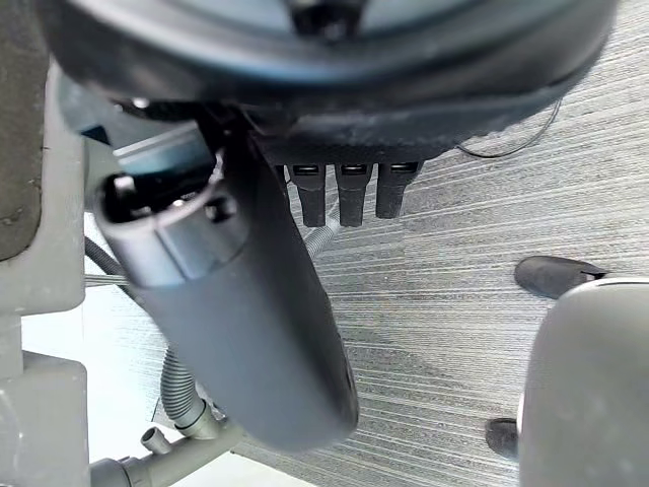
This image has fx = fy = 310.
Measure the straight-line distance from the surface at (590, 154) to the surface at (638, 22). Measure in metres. The vector from the surface at (590, 154) to the surface at (638, 22) has a length of 0.217 m.
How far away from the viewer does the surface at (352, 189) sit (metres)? The camera is separated from the surface at (352, 189) by 0.145 m.
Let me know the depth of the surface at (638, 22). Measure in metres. In this image, the depth of the surface at (638, 22) is roughly 0.456 m.
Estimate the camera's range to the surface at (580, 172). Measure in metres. The camera sees the surface at (580, 172) at a depth of 0.502 m.
